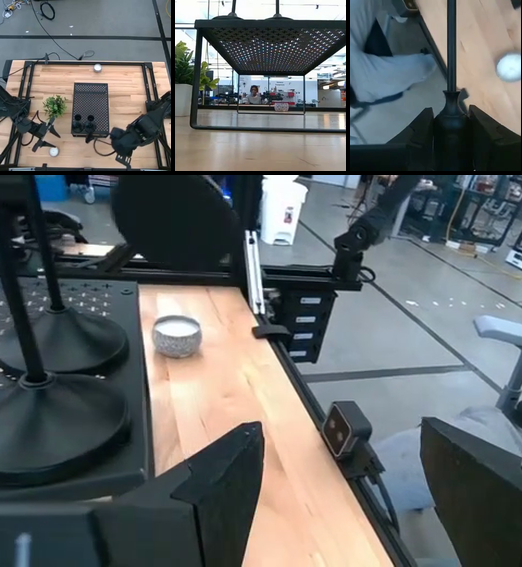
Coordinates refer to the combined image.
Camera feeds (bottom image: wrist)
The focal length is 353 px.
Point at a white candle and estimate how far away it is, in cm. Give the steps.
Position in the image: (175, 331)
Edge pixels: (153, 337), (201, 337)
Span in pixels = 201 - 153 = 48 px
Actual span ≈ 6.1 cm
Depth = focal length · actual span / span in pixels = 353 · 6.1 / 48 = 44.9 cm
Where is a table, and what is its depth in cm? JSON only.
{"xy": [233, 393], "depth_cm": 43.4}
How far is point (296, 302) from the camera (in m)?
0.755
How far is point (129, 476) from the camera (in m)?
0.165
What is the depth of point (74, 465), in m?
0.154
